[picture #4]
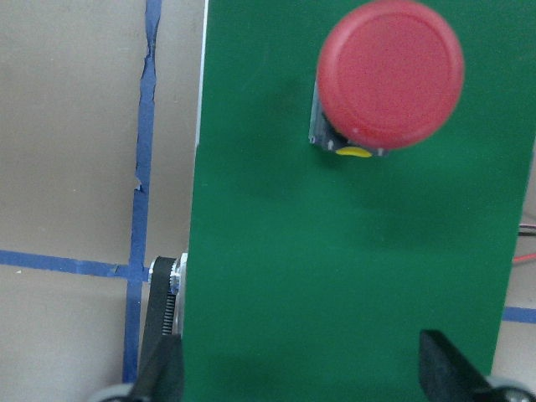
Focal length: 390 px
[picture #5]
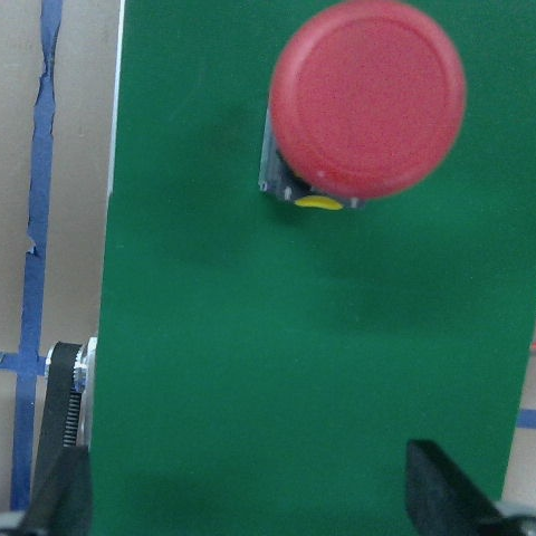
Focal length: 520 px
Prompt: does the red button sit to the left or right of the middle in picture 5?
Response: right

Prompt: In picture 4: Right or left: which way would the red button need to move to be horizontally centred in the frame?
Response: left

